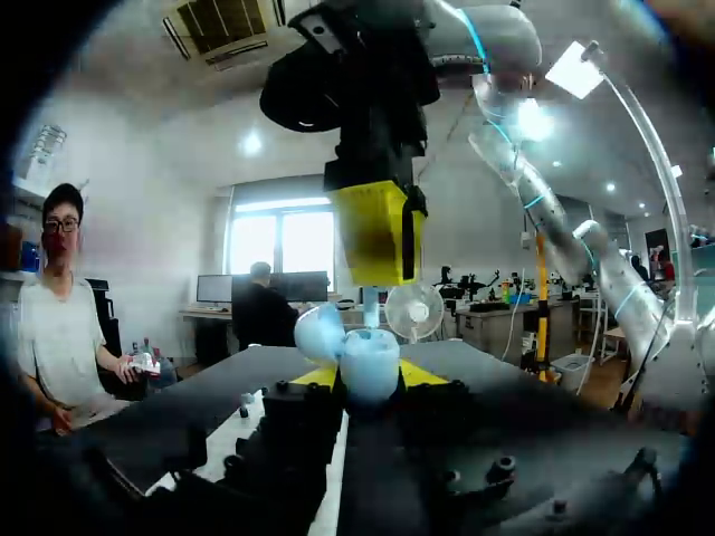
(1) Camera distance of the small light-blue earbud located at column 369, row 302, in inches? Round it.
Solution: About 4 inches.
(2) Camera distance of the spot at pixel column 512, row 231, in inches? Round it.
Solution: About 111 inches.
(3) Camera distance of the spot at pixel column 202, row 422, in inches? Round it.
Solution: About 8 inches.
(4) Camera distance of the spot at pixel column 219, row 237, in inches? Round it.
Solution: About 111 inches.
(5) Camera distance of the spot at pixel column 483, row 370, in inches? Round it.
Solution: About 16 inches.
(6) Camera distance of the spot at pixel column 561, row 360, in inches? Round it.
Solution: About 49 inches.
